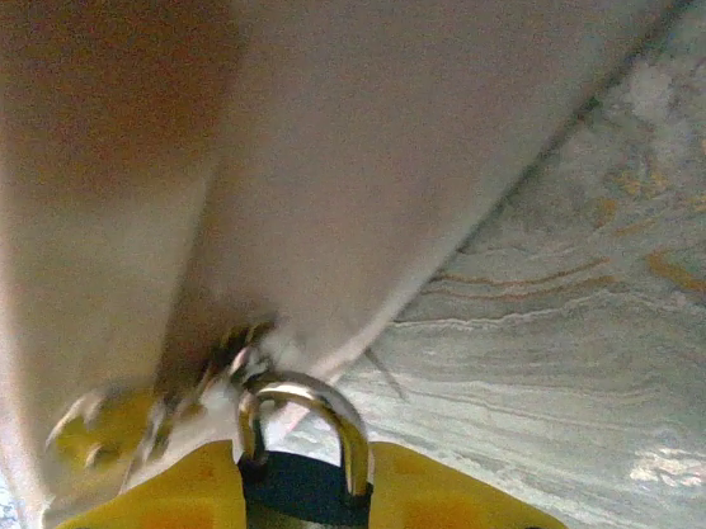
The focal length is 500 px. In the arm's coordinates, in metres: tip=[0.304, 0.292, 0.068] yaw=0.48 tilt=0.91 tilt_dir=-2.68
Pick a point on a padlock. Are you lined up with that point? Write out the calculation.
Padlock: pixel (302, 505)
Spot straight below the gripper: (306, 474)
Offset right in the picture ≈ 0.007 m
Offset up in the picture ≈ 0.003 m
Picture right, in the arm's axes = (cos(yaw), sin(yaw)) = (cos(0.48), sin(0.48)) = (0.887, 0.462)
Picture up, in the arm's axes = (-sin(yaw), cos(yaw)) = (-0.462, 0.887)
Move = offset right · picture right + offset up · picture up = 0.007 · (0.887, 0.462) + 0.003 · (-0.462, 0.887) = (0.005, 0.006) m
Goal = tip + move = (0.304, 0.292) + (0.005, 0.006) = (0.309, 0.298) m
Distance to move = √(0.005² + 0.006²) = 0.008 m
Lined up (within 0.02 m)? 0.008 < 0.02, so yes
